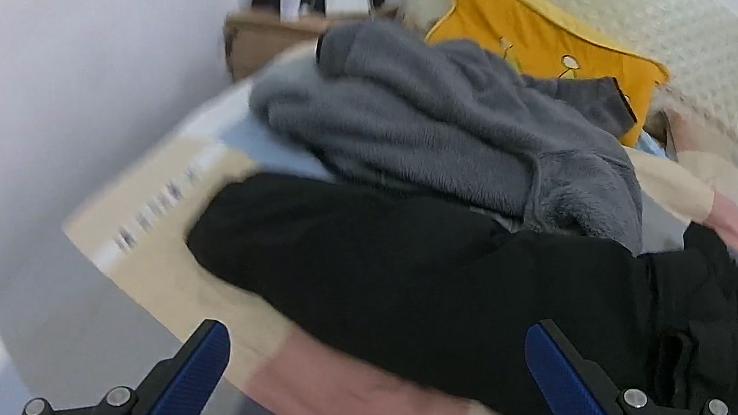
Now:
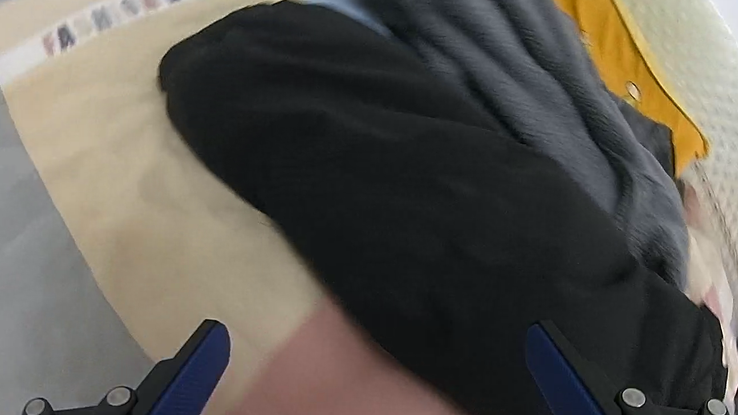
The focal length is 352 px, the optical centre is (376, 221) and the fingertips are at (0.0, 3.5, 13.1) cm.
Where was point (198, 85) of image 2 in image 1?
[206, 246]
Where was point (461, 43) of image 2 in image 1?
[351, 142]
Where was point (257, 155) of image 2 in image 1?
[242, 270]
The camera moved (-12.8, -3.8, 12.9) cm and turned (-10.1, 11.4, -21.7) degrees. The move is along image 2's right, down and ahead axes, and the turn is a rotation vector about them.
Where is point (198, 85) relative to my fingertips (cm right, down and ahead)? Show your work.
Match in image 1: (206, 246)
Lens distortion: too large to triangulate
Depth by eye ≈ 14.1 cm
Right of the camera ≈ -8.4 cm
Down from the camera ≈ -6.4 cm
From the fingertips = (right, down, depth) - fingertips = (-8.4, -6.4, 14.1) - (0.0, 3.5, 13.1) = (-8.4, -9.9, 1.0) cm
Is that point where the fingertips would close? no
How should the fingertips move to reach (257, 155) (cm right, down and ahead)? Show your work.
Match in image 1: (242, 270)
Lens distortion: too large to triangulate
Depth by eye ≈ 14.3 cm
Right of the camera ≈ -5.1 cm
Down from the camera ≈ -2.8 cm
From the fingertips = (right, down, depth) - fingertips = (-5.1, -2.8, 14.3) - (0.0, 3.5, 13.1) = (-5.1, -6.3, 1.2) cm
Is that point where the fingertips would close? no
